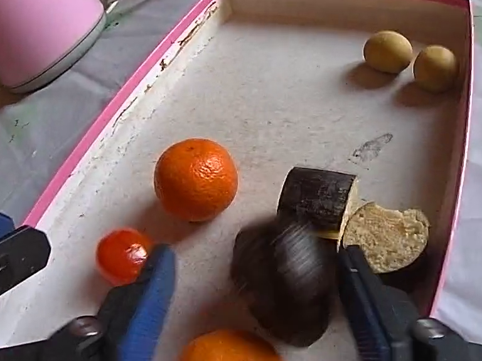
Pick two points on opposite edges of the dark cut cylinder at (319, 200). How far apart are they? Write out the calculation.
Actual span ≈ 2.9 cm
Endpoints: (282, 185), (352, 213)
Span in pixels = √((352 − 282)² + (213 − 185)²) = 75 px
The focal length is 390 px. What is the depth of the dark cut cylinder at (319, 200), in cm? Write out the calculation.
Depth = focal length × actual span / span in pixels = 390 × 2.9 / 75 = 15.1 cm
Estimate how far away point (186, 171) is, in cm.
16.5
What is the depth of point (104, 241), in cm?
16.4
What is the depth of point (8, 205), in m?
0.245
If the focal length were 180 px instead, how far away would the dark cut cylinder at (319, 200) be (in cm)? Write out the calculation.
Depth = focal length × actual span / span in pixels = 180 × 2.9 / 75 = 7.0 cm
